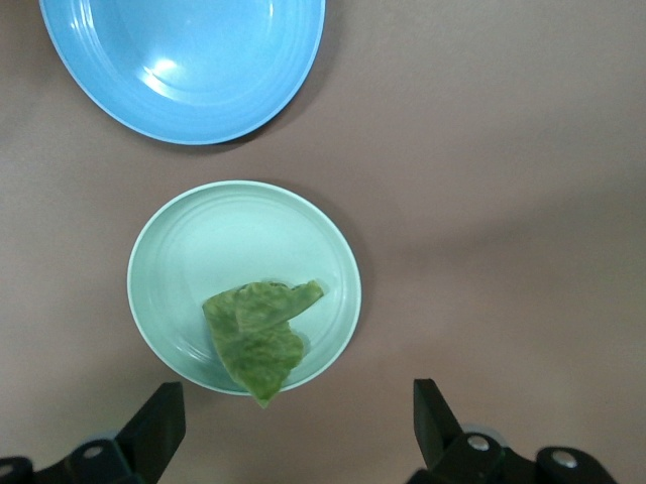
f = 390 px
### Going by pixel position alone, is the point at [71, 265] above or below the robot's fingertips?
above

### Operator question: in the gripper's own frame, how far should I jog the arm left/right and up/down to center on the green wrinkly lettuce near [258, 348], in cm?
left: 4.6 cm, down: 5.2 cm

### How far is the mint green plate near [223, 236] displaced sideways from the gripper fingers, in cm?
left: 7.5 cm

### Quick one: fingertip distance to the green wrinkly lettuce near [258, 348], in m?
0.187 m

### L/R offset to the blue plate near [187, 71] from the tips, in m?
left: 0.094 m

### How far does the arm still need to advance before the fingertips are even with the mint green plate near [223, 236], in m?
0.179 m

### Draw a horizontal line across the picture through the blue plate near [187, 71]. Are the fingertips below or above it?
below

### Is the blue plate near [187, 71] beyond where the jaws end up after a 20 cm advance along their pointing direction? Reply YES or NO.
NO

